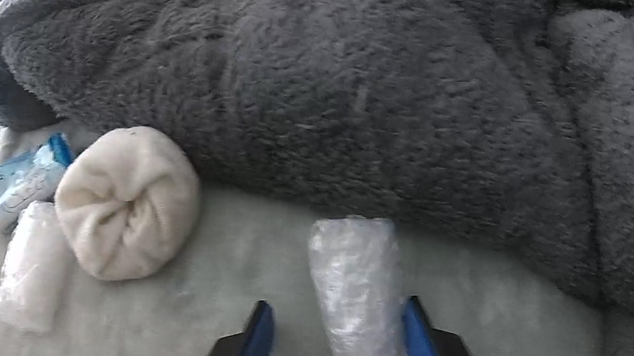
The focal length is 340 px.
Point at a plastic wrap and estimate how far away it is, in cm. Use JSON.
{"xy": [354, 254], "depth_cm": 11.1}
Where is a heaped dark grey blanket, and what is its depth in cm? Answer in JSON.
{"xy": [551, 82], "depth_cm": 13.6}
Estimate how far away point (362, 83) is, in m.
0.11
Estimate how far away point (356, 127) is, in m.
0.12
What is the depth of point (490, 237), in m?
0.13
